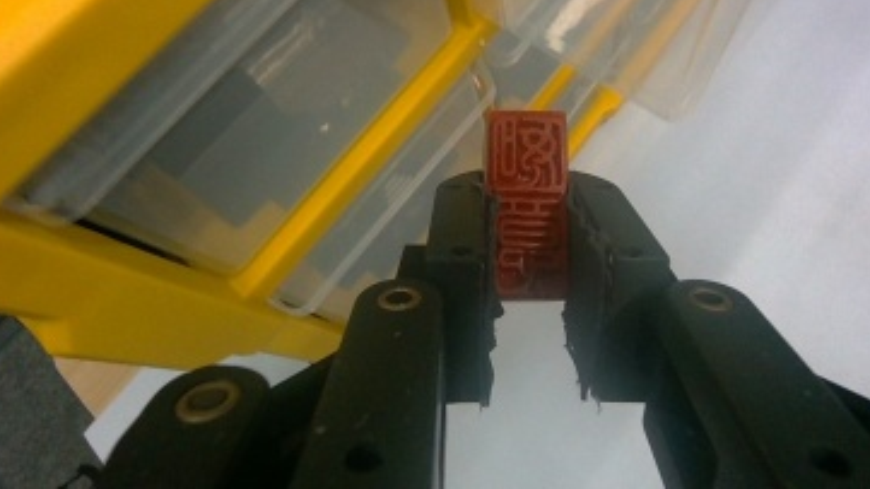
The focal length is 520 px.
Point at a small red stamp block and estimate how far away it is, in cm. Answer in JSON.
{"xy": [524, 201], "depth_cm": 10.6}
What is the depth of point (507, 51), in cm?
21.0
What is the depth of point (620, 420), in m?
0.33
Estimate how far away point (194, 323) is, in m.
0.15
